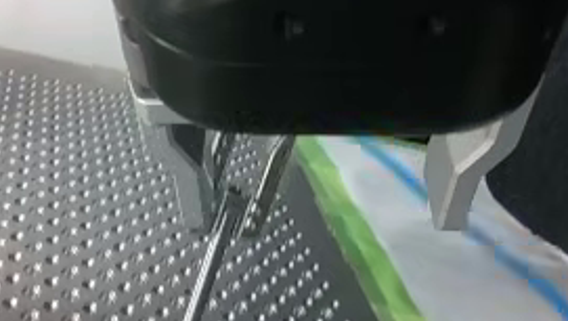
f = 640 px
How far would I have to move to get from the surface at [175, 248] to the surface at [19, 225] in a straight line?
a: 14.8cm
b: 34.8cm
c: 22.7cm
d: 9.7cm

d

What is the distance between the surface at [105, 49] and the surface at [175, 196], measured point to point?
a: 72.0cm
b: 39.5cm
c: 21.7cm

a

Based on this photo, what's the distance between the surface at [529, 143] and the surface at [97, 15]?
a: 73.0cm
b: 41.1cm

a

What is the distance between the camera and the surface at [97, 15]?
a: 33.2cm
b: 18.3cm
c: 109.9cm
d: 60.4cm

c

